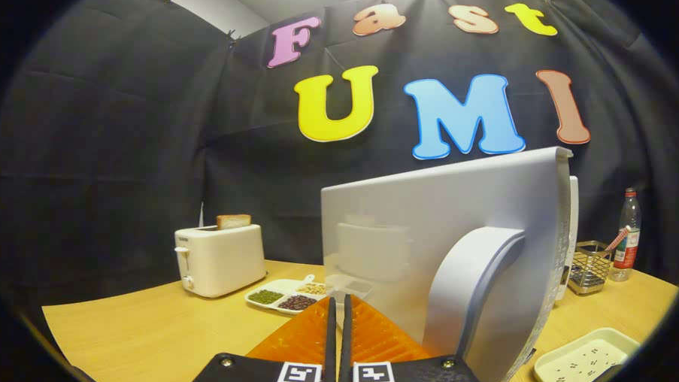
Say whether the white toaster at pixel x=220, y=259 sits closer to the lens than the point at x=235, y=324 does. no
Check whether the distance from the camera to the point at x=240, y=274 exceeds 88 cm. no
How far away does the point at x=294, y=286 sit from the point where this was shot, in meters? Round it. The depth is 0.49 m.
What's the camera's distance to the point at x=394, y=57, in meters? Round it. 0.73 m, roughly.
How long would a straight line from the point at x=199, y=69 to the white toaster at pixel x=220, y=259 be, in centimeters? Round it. The distance is about 102 cm.
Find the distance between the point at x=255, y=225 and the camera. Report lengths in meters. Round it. The camera is 0.57 m from the point at x=255, y=225.
